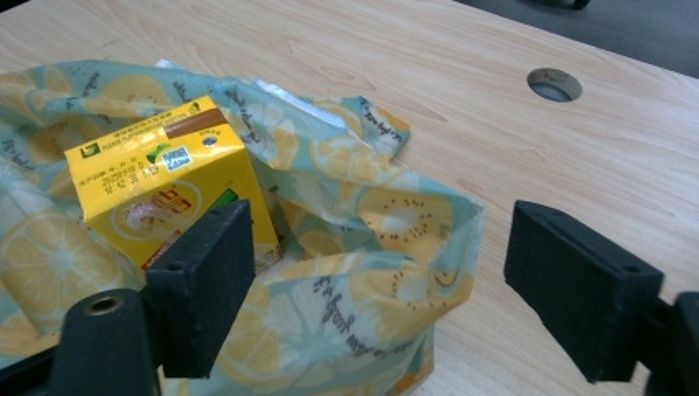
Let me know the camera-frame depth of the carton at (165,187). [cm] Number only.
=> 13.6
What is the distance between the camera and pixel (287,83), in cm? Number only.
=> 33.4
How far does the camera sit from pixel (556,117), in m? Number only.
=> 0.308
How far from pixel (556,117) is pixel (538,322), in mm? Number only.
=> 185
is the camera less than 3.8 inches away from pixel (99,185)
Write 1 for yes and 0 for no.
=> 0
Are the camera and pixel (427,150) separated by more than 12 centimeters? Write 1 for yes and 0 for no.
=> 1
